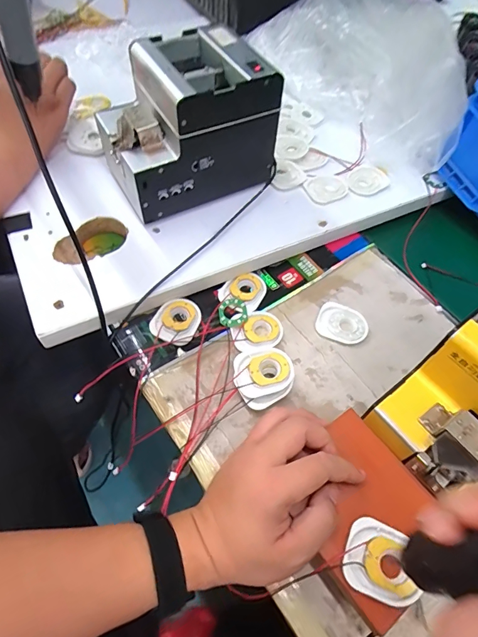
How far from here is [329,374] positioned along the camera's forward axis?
0.436 m

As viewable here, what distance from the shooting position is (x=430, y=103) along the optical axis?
49.5 cm

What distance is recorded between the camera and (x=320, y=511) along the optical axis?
301 mm

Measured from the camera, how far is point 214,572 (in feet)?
0.946

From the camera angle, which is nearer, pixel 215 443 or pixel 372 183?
pixel 215 443

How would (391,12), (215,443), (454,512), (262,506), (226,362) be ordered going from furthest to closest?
(391,12) → (226,362) → (215,443) → (262,506) → (454,512)

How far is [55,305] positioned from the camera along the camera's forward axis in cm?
42.8

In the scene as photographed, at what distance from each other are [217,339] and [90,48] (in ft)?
1.879

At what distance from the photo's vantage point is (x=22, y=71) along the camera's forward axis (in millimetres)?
438

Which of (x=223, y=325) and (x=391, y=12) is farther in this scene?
(x=391, y=12)

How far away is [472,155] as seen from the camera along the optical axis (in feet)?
1.717

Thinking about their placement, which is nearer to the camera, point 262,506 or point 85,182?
point 262,506

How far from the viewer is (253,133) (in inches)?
18.21

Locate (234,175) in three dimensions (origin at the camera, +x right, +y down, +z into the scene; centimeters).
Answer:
(-0.5, -17.8, 50.1)

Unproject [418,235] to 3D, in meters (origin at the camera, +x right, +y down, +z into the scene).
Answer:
(0.248, -0.115, 0.556)

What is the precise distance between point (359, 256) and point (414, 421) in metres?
0.254

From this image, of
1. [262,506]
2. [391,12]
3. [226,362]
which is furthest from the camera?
[391,12]

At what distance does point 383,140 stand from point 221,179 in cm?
23.4

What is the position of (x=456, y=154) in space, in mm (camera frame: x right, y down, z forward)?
(286, -216, 530)

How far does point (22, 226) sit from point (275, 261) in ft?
1.013

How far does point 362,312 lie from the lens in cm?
48.1

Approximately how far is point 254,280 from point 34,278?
0.818ft

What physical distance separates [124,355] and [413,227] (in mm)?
421
